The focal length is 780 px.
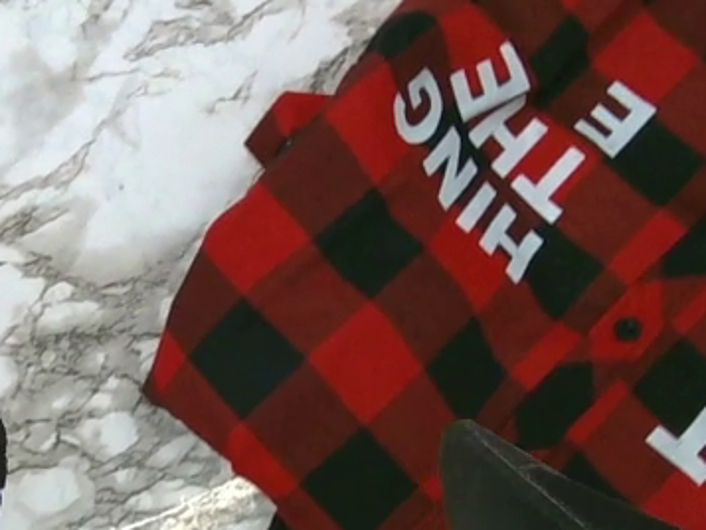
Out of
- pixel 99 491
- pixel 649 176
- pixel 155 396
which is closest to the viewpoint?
pixel 155 396

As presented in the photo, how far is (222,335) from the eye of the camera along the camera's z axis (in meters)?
0.324

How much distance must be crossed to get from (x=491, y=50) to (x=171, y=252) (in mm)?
185

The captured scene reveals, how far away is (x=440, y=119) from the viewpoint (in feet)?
1.241

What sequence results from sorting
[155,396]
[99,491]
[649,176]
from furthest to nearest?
[649,176] > [99,491] > [155,396]

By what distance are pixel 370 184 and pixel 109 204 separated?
0.494 ft

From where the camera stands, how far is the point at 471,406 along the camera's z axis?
35.8 centimetres

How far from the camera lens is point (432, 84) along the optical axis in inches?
14.72

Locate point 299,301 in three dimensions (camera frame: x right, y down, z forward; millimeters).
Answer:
(-23, 16, 328)

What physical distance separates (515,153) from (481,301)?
8.8 centimetres

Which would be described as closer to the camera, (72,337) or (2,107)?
(72,337)

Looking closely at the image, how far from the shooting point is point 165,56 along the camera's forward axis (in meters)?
0.430

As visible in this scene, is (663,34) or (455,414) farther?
(663,34)

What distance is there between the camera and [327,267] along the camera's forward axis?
1.095 ft

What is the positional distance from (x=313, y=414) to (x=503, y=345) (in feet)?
0.341

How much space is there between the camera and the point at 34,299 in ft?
1.288

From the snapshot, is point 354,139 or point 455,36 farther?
point 455,36

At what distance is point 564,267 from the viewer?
15.57 inches

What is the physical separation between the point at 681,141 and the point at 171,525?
31.5 centimetres

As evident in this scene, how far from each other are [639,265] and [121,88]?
284 mm

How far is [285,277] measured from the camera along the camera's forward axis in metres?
0.328

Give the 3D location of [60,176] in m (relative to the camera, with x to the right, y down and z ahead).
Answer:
(-0.159, -0.048, 0.411)

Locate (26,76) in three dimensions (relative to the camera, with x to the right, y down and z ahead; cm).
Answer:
(-18.4, -10.7, 42.7)
